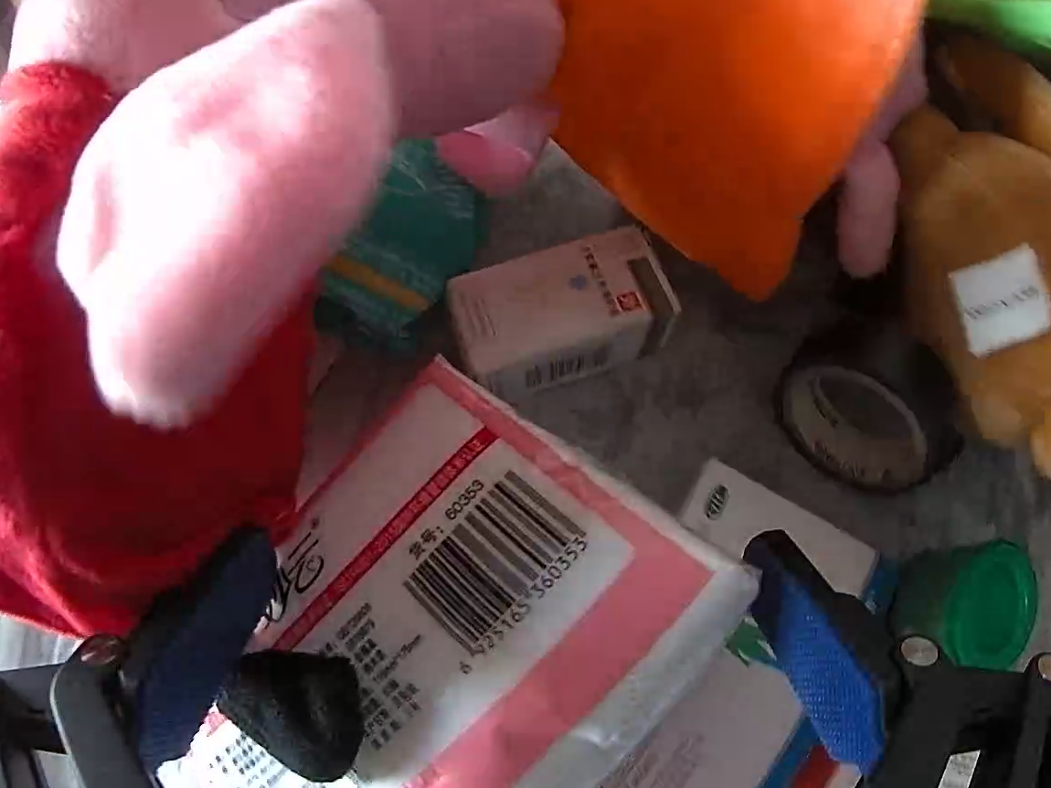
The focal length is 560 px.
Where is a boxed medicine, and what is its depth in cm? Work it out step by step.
Pixel: (561, 314)
Endpoints: (459, 345), (668, 282)
Apparent size = √((668 - 459)² + (345 - 282)²) = 218 px
Physical size ≈ 6.1 cm
Distance from the camera = focal length × physical size / apparent size = 560 × 6.1 / 218 = 15.7 cm
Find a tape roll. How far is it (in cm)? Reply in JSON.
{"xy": [871, 430], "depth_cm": 14.9}
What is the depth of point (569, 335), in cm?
14.8
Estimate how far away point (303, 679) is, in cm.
8.4
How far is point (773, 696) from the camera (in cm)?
13.2
